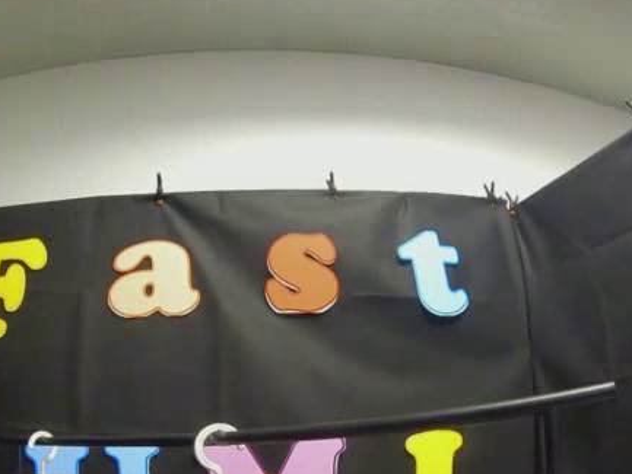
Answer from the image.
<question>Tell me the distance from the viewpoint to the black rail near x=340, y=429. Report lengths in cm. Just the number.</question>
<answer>42</answer>
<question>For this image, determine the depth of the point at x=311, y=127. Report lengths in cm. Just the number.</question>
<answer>200</answer>
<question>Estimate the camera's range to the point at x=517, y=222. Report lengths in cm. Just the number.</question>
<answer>154</answer>
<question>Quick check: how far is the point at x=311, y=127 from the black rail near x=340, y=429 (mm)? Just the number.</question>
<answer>1747</answer>
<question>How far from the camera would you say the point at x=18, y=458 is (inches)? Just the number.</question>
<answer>31</answer>
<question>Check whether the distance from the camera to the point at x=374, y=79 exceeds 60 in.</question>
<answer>Yes</answer>
